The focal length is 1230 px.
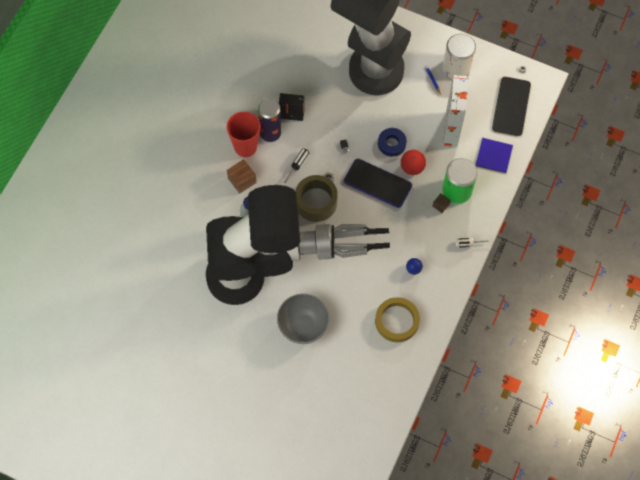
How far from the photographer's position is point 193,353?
2851 millimetres

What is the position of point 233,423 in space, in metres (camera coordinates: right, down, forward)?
(-0.196, 0.416, 2.788)

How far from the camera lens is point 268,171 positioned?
9.942ft

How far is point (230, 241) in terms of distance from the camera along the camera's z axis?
268.0cm

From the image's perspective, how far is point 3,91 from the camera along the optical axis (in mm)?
2791

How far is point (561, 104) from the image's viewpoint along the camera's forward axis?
412.0 centimetres

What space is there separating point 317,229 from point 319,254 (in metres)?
0.06

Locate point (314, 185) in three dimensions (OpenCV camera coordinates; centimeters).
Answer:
(-1.3, -13.3, 299.8)

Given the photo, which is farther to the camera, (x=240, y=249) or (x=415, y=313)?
(x=415, y=313)

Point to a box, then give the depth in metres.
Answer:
(455, 110), 2.889 metres

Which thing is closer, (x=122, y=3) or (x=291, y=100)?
(x=291, y=100)

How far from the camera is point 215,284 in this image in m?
2.88

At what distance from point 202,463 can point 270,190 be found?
2.118 feet

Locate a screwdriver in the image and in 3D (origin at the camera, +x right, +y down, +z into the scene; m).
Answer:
(298, 161), at (-0.053, -0.192, 3.016)

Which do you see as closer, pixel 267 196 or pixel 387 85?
pixel 267 196

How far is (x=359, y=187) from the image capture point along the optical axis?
3006 millimetres

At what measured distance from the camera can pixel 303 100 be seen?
3016 millimetres

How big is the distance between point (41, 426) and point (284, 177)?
82.6 centimetres

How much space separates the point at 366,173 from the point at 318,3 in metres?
0.51
